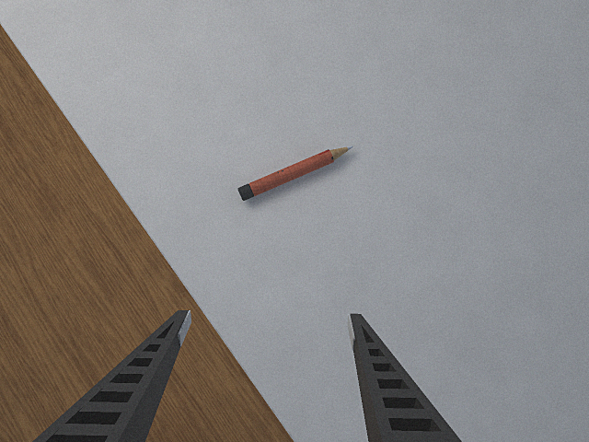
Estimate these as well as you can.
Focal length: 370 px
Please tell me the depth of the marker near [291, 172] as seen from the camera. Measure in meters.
It's roughly 0.386m from the lens.

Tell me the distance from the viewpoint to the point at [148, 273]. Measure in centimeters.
Its depth is about 111.3cm.

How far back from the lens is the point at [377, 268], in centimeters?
I'd estimate 37.3cm.

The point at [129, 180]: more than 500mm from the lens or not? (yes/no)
No.

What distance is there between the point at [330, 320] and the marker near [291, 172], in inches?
Roughly 6.2in in a straight line.

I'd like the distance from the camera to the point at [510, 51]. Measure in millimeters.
I'd estimate 434mm.

